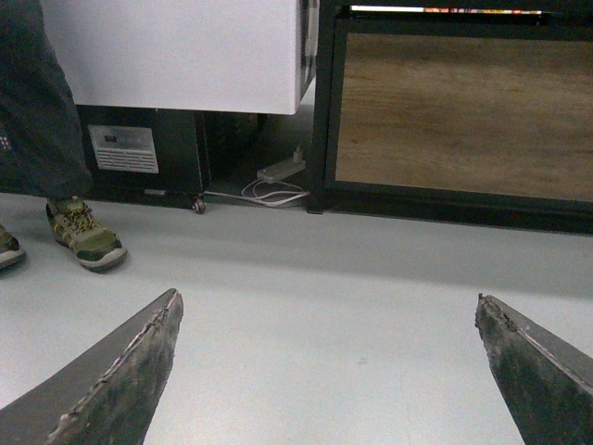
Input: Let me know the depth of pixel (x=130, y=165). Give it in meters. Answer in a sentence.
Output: The range from the camera to pixel (x=130, y=165) is 1.163 meters.
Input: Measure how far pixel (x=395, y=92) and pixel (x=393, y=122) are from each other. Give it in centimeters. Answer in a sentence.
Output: The straight-line distance between pixel (x=395, y=92) and pixel (x=393, y=122) is 8.2 centimeters.
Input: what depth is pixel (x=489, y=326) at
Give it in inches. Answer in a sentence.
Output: Seen from the camera, pixel (x=489, y=326) lies at a depth of 3.7 inches.
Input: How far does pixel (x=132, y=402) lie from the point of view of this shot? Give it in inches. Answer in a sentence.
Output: The camera is separated from pixel (x=132, y=402) by 3.0 inches.
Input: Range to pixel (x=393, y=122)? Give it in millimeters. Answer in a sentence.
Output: The depth of pixel (x=393, y=122) is 1013 millimeters.
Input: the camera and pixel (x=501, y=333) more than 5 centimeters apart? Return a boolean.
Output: True
